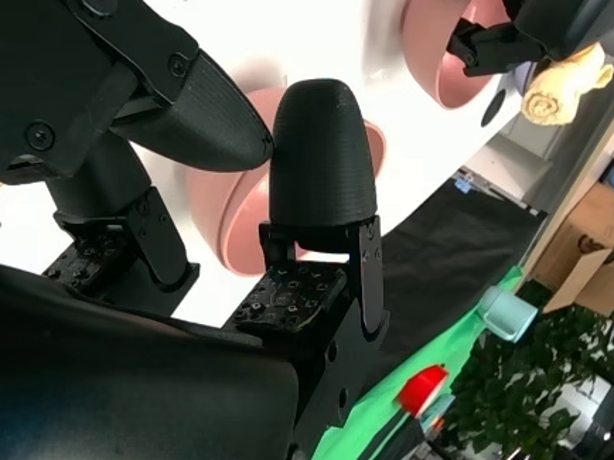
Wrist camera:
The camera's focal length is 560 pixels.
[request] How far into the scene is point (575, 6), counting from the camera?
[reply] 315 millimeters
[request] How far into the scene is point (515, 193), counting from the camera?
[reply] 1680 millimeters
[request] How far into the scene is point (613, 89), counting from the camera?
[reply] 1483 millimeters
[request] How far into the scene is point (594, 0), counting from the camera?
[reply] 310 millimeters
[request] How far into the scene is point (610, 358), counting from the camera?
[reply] 3298 millimeters
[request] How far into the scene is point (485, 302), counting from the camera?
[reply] 1011 millimeters
